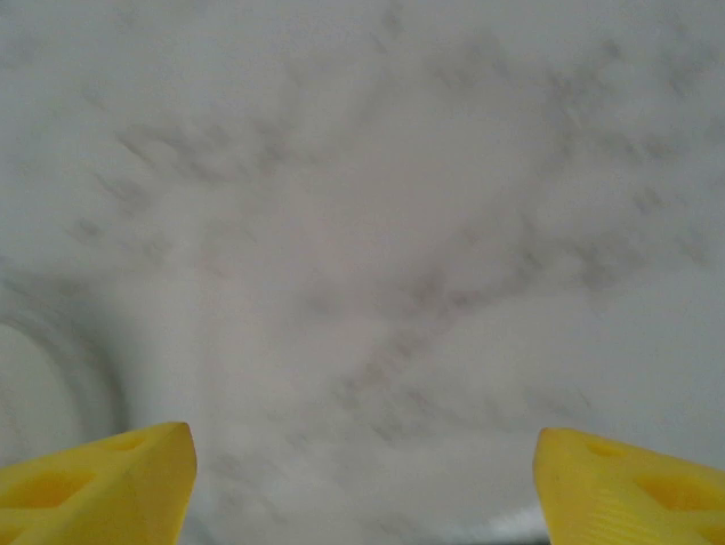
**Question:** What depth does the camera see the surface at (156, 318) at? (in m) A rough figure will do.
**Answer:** 0.22 m

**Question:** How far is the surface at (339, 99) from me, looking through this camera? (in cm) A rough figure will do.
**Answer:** 20 cm

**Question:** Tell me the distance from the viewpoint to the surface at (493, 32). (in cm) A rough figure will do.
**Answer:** 19 cm

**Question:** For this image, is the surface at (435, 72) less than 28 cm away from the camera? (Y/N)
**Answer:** Y

